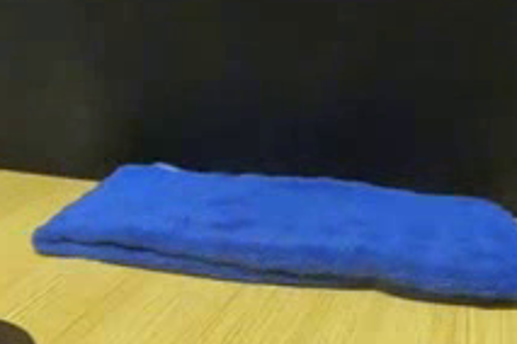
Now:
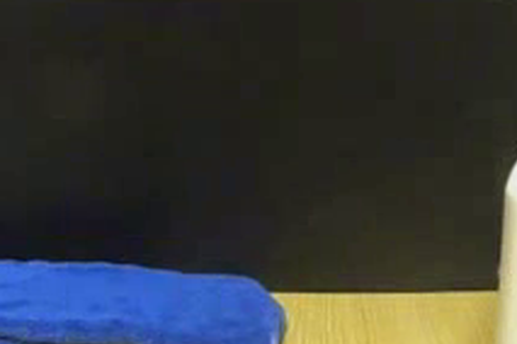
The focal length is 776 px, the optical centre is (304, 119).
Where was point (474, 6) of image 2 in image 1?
out of view
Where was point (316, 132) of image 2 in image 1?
out of view
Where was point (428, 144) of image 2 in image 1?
out of view
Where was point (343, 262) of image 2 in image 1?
out of view
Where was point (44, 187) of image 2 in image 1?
[270, 95]
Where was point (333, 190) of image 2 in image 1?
out of view
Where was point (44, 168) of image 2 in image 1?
[272, 73]
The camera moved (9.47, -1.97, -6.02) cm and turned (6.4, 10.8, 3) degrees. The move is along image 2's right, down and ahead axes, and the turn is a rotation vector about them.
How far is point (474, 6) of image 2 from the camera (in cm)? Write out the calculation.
Match in image 1: out of view, so can't triangulate
Depth ≈ 62.1 cm
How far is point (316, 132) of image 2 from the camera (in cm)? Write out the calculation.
Match in image 1: out of view, so can't triangulate
Depth ≈ 66.6 cm
